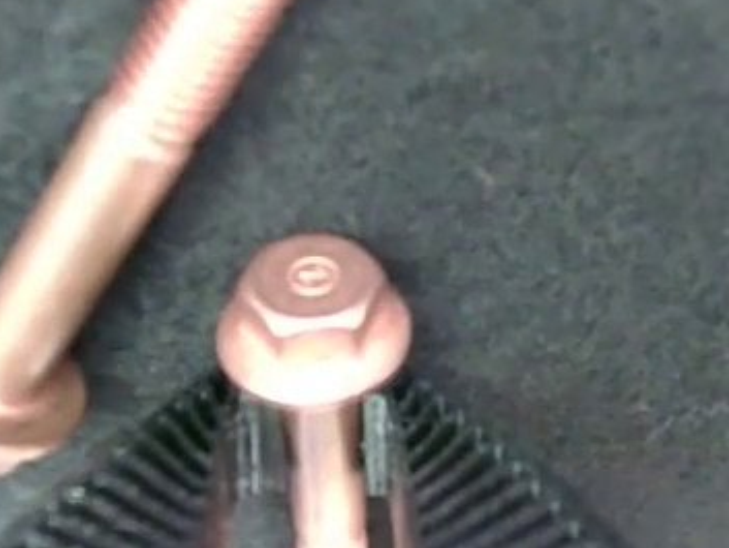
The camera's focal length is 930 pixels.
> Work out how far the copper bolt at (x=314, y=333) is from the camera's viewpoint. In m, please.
0.115
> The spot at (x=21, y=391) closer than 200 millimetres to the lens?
Yes.
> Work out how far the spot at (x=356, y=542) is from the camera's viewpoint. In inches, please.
5.6
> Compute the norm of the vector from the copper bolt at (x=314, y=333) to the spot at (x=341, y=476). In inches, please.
1.0
